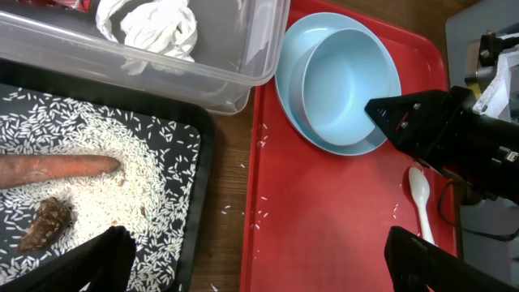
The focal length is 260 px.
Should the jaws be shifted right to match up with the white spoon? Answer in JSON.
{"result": true}
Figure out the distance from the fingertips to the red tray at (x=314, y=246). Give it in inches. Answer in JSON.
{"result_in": 9.1}
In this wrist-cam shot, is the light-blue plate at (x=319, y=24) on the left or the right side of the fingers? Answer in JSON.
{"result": "right"}
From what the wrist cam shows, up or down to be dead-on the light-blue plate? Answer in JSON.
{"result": "up"}
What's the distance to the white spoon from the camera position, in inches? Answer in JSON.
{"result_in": 14.0}
